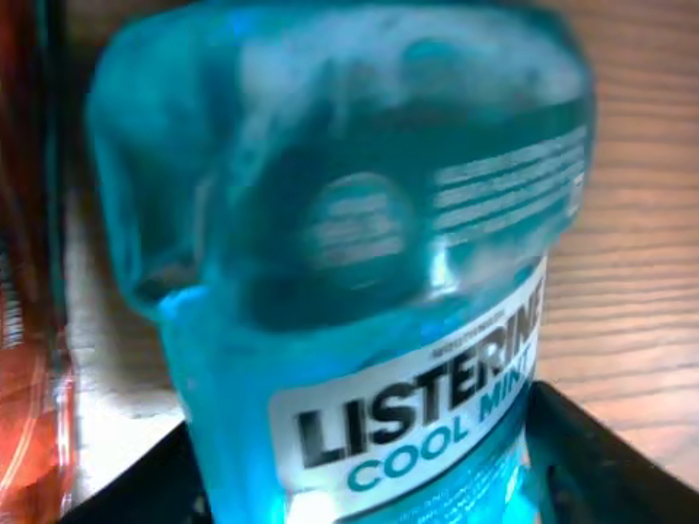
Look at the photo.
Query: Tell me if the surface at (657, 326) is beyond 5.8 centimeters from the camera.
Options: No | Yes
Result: Yes
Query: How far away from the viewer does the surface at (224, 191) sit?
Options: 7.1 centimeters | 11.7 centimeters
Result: 7.1 centimeters
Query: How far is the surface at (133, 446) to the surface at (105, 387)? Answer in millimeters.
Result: 16 millimeters
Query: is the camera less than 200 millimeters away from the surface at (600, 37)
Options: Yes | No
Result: Yes
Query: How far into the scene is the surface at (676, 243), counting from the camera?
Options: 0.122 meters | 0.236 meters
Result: 0.122 meters
